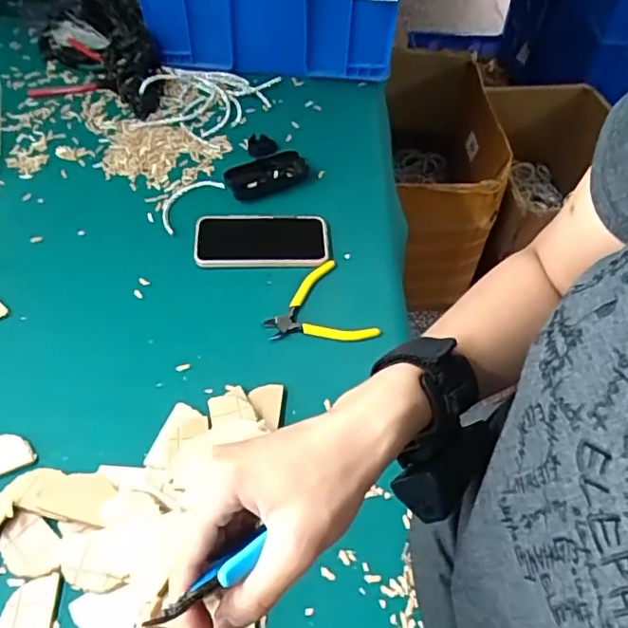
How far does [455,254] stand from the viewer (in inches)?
51.27

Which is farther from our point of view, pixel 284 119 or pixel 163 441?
pixel 284 119

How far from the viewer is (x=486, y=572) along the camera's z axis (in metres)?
0.28

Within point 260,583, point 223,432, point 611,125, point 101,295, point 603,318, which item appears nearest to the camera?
point 603,318

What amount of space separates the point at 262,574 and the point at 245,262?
1.516ft

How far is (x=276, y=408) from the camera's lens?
0.54 m

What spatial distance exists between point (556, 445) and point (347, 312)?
413 millimetres

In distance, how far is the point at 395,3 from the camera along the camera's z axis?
75.2 cm

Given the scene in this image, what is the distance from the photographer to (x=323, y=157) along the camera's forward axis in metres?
0.77

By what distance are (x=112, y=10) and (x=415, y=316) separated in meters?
0.99

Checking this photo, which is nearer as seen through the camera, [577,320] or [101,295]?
[577,320]

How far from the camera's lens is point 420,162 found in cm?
162.9

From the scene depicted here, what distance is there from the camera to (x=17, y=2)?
3.270 feet

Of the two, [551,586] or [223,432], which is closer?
[551,586]

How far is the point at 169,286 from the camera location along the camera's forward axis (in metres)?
0.65

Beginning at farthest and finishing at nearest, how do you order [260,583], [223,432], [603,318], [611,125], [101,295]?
1. [101,295]
2. [223,432]
3. [611,125]
4. [260,583]
5. [603,318]

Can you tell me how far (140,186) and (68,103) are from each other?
9.28 inches

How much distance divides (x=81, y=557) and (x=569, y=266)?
0.44 meters

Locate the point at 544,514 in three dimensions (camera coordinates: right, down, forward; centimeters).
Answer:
(9.7, 8.4, 23.1)

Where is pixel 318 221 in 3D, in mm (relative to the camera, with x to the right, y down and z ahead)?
(5, -117, 695)

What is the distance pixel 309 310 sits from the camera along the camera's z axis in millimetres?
626

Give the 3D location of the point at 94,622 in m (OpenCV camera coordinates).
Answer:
(-0.177, 0.249, 0.443)
